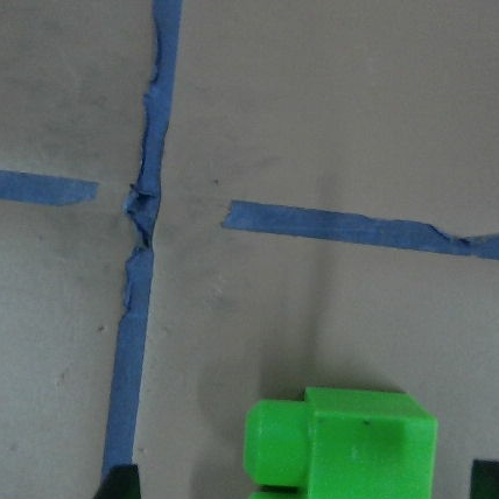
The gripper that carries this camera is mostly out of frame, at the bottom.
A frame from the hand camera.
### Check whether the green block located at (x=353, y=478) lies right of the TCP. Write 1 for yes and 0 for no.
1

